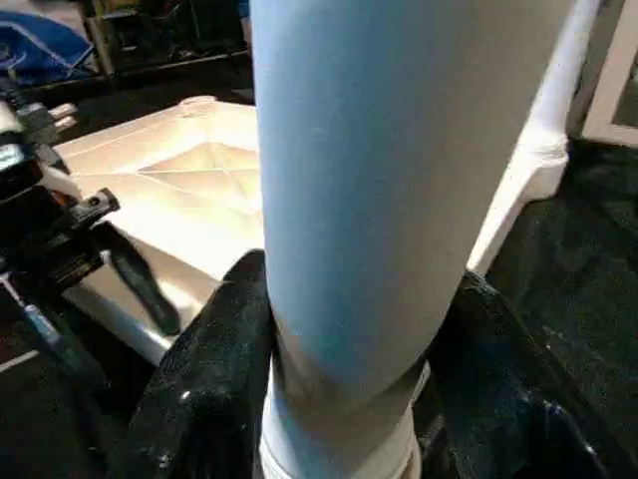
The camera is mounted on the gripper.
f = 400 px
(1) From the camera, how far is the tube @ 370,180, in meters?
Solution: 0.055 meters
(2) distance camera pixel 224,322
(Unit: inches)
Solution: 2.9 inches
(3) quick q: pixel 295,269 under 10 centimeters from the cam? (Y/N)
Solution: Y
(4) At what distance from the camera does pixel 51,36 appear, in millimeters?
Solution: 939 millimeters
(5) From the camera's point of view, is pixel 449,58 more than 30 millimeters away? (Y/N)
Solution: Y
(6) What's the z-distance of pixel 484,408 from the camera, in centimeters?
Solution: 7.1 centimeters
